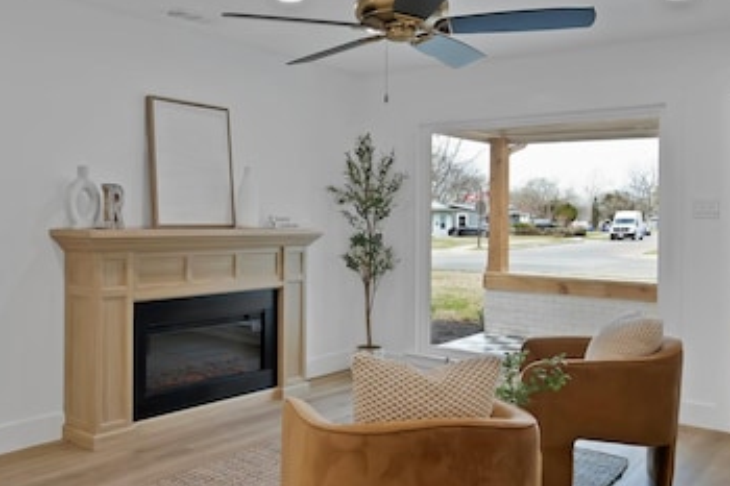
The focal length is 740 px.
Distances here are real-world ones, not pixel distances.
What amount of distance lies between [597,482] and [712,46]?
9.20 ft

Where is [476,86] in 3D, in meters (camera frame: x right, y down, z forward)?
(0.83, -1.18, 5.69)

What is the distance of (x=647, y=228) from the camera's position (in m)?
6.41

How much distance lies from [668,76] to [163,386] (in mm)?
3754

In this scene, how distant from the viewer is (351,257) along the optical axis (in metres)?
6.11

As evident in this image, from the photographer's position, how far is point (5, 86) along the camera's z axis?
3743mm

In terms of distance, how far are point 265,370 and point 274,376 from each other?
9 cm

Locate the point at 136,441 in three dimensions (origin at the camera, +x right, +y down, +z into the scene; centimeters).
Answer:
(-129, 112, 409)

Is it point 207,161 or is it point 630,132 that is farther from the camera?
point 630,132

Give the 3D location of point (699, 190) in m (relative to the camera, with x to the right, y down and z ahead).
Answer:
(2.08, -0.33, 4.86)

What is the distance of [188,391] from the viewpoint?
14.9 feet

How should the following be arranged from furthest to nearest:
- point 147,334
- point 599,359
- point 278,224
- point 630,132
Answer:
point 630,132, point 278,224, point 147,334, point 599,359

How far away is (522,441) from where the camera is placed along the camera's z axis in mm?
2225

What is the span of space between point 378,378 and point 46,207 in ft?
8.42

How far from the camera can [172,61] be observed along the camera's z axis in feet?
15.2

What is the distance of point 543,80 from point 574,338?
2084 millimetres

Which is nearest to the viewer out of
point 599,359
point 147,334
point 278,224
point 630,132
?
point 599,359

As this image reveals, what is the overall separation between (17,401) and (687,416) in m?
4.05

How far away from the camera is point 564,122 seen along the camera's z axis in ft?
17.7

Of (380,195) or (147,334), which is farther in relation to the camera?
(380,195)

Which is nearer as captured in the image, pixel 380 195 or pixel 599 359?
pixel 599 359

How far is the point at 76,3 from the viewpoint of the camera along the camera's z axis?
4059 millimetres

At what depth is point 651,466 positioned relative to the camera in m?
3.78
